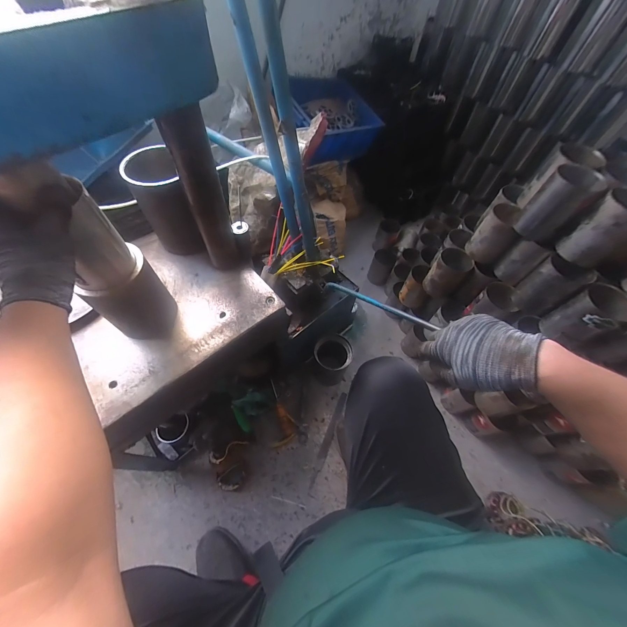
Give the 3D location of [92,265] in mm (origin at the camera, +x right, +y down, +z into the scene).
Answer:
(-318, -69, 393)

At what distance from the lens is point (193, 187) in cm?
46.9

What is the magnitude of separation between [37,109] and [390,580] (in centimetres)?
54.4

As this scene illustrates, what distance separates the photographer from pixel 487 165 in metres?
1.239

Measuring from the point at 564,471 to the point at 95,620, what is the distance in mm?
1047

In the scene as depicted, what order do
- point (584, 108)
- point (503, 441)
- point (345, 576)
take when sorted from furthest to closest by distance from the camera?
point (584, 108)
point (503, 441)
point (345, 576)

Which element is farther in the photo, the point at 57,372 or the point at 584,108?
the point at 584,108

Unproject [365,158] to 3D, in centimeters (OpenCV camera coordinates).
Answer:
(24.8, -74.3, 131.3)

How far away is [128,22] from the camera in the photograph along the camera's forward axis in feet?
0.837

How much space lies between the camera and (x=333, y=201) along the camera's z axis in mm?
1176

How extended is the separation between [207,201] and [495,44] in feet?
4.189

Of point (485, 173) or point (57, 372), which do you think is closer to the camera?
point (57, 372)

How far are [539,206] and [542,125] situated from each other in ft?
2.518

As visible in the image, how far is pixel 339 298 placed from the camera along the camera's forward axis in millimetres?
839

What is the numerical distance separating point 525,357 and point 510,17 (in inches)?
52.34

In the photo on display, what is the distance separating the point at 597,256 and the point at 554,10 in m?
0.906

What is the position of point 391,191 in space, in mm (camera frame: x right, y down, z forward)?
(390, -615, 1372)

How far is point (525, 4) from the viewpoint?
90.7cm

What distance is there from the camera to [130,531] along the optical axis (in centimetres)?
72.3

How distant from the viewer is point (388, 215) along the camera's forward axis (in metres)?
1.448

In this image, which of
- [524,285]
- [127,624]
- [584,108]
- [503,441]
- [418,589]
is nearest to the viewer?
[127,624]

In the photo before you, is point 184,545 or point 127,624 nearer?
point 127,624

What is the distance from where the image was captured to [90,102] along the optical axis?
0.264 m
